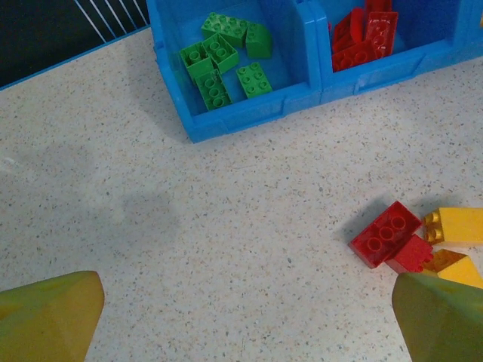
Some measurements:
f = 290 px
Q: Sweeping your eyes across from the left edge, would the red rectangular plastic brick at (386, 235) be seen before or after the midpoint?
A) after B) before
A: A)
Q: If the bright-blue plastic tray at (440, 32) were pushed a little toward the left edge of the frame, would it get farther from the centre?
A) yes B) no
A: B)
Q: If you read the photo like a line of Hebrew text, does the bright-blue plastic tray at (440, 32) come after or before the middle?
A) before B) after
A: A)
